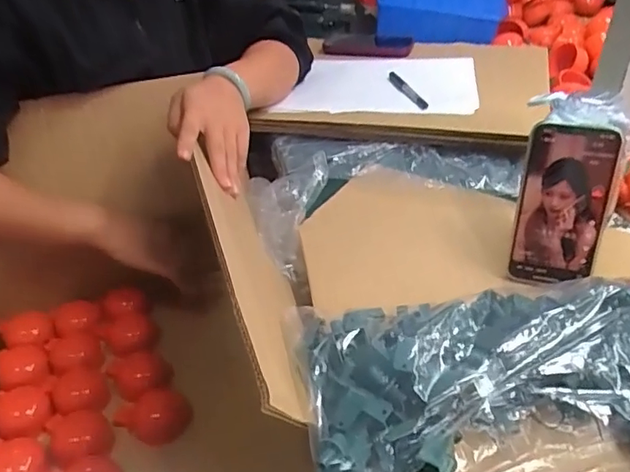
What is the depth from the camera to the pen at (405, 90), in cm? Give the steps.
Edge pixels: (388, 74), (427, 108)
Actual span parallel to the image plane ≈ 7.7 cm
Apparent span = sqrt((427 - 388)^2 + (108 - 74)^2) = 52 px
Focal length ≈ 530 px
Depth = focal length * actual span / apparent span = 530 * 7.7 / 52 = 78.5 cm
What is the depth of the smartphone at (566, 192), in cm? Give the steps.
Edge pixels: (582, 125), (551, 281)
Actual span parallel to the image plane ≈ 14.2 cm
Apparent span = sqrt((582 - 551)^2 + (281 - 125)^2) = 159 px
Depth = focal length * actual span / apparent span = 530 * 14.2 / 159 = 47.3 cm
